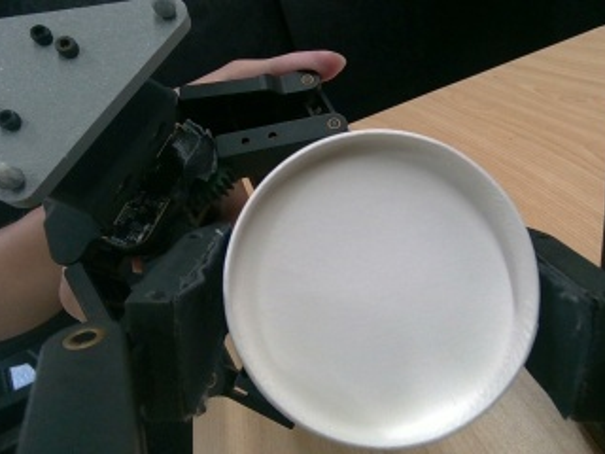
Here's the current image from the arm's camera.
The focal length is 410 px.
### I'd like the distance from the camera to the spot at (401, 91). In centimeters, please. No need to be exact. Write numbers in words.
One hundred twenty-seven centimetres.

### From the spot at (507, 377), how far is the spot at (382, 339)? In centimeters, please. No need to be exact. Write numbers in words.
Two centimetres.

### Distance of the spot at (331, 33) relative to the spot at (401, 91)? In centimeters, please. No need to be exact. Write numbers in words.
Twenty-nine centimetres.

